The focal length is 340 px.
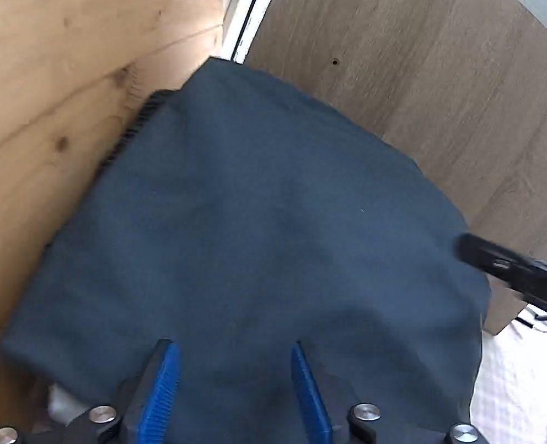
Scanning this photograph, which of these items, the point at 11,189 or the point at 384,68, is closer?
the point at 11,189

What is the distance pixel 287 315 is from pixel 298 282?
0.051 ft

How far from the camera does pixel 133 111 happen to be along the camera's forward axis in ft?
0.75

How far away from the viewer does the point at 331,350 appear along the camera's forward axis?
130 mm

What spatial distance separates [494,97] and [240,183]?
0.32 m

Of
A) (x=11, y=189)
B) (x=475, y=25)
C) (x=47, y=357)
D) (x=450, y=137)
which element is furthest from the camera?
(x=450, y=137)

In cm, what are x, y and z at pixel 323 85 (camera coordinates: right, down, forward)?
(5.3, -14.0, 32.5)

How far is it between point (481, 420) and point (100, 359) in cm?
48.2

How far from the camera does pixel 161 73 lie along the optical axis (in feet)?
0.82

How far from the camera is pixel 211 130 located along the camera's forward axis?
17.9 cm

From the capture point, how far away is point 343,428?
0.220 feet

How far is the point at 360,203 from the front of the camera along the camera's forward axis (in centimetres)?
18.5

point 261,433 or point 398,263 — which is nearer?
point 261,433

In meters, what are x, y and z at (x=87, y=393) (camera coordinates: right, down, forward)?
(-0.064, 0.059, 0.093)

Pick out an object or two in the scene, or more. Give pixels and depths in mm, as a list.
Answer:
- folded dark blue garment (256, 260): 143 mm

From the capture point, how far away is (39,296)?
0.361ft

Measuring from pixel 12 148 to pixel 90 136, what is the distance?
6.5 centimetres

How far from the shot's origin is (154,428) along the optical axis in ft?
0.23
